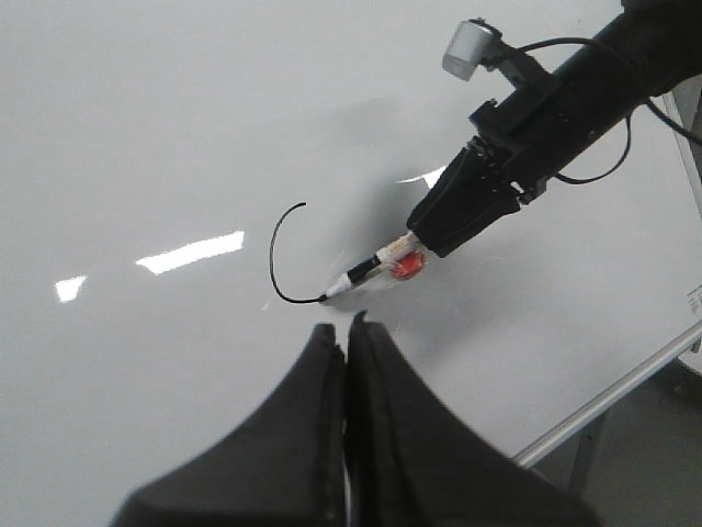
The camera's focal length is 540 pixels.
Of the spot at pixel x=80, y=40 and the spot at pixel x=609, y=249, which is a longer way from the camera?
The spot at pixel x=609, y=249.
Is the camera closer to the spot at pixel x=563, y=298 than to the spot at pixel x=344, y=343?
No.
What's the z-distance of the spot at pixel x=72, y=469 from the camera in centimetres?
32.5 cm.
